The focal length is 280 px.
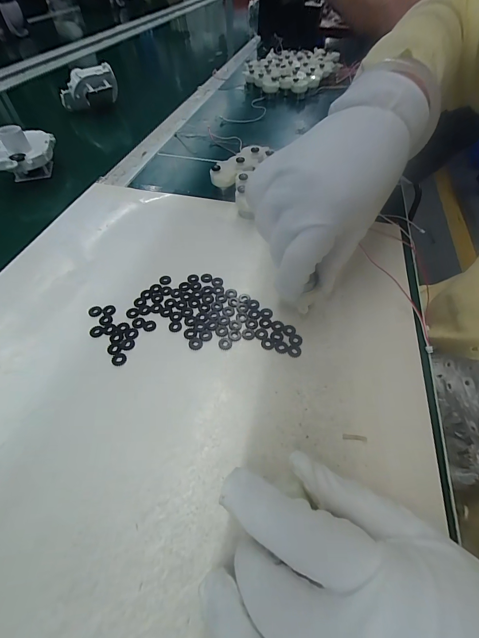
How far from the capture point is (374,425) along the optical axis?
0.188 metres

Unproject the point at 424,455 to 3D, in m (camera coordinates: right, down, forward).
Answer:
(0.120, 0.089, 0.183)

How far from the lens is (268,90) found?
54.8 cm

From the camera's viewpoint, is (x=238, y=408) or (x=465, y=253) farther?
(x=465, y=253)

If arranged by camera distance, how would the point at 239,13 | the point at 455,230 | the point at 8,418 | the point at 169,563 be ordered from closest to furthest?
the point at 169,563, the point at 8,418, the point at 455,230, the point at 239,13

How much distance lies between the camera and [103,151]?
568mm

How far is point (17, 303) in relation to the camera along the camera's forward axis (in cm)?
25.0

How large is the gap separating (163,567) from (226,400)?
95 millimetres

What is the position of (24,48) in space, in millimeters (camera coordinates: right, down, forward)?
(-666, -839, 865)

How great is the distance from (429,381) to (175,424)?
7.39 inches

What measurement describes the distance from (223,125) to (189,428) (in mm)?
504

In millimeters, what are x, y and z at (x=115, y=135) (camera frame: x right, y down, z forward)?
(-263, -391, 596)

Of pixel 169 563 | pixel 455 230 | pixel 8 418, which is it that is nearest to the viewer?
pixel 169 563

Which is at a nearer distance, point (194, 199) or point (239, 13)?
point (194, 199)

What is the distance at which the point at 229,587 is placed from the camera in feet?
0.415

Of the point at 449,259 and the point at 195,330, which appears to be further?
the point at 449,259

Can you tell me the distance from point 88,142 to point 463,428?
712 millimetres

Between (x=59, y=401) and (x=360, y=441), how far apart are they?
207 millimetres

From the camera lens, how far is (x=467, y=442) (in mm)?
225

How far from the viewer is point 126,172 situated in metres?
0.382

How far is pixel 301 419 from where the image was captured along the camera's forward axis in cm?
19.3

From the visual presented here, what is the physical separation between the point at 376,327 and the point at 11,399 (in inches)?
11.22

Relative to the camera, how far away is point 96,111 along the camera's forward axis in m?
0.532
